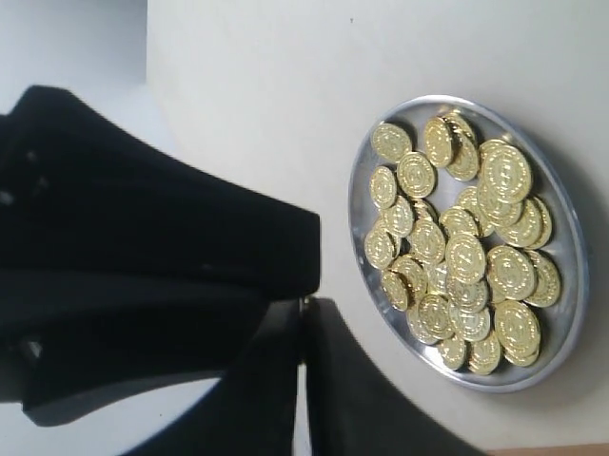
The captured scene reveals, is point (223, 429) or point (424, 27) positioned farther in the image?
point (424, 27)

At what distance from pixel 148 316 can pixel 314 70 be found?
36.6 cm

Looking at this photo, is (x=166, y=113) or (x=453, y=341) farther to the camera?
(x=166, y=113)

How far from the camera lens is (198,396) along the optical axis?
63.4 cm

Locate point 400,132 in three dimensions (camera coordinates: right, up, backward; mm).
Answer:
(71, 55, -343)

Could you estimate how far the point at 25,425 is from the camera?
1.807 feet

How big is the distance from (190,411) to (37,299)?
0.045 m

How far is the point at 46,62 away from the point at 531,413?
0.917 meters

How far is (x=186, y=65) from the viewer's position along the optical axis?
76.4 centimetres

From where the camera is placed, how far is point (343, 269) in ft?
1.529

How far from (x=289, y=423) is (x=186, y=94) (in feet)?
2.567

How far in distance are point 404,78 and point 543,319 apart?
0.608ft

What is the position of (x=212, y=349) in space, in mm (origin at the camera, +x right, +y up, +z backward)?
(-23, -36, -119)

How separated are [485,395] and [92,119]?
0.328 meters

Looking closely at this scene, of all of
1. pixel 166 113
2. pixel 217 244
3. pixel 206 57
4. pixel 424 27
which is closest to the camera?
pixel 217 244

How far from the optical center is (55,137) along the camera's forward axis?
97 mm

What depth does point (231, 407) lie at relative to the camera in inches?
2.73

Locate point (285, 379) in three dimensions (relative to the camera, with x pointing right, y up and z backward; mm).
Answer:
(-3, -29, -79)

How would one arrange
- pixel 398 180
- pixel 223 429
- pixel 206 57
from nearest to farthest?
pixel 223 429, pixel 398 180, pixel 206 57

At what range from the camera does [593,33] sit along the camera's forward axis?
0.749 feet

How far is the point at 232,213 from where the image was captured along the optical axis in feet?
0.347

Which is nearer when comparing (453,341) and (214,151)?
(453,341)

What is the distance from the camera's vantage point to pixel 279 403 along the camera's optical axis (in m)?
0.071
